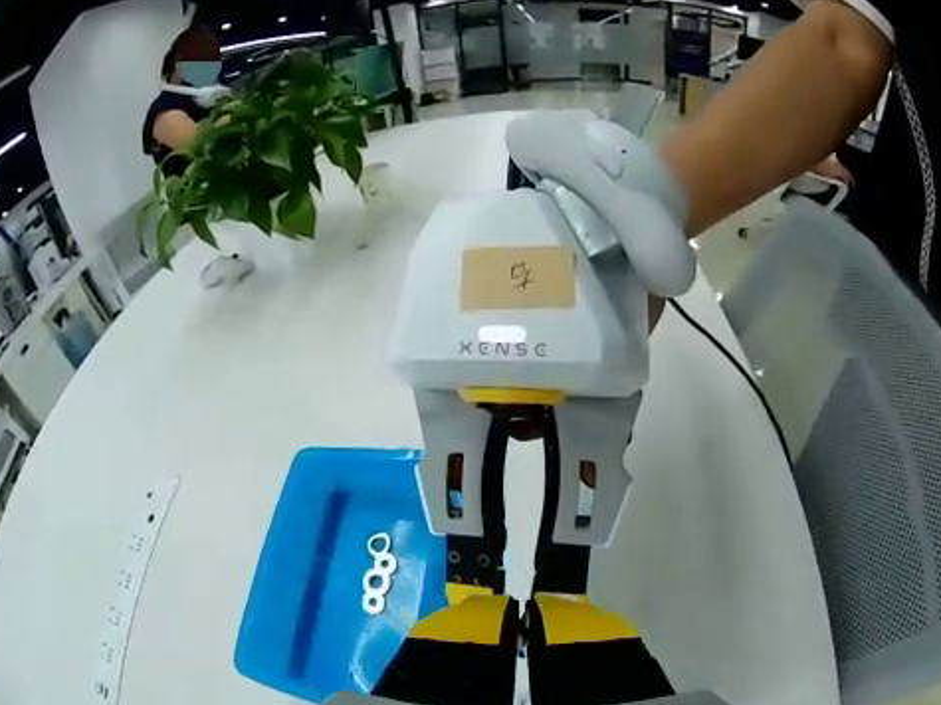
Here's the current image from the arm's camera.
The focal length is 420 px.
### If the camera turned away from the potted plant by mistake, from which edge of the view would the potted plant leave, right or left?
left

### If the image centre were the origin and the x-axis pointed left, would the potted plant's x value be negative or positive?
positive

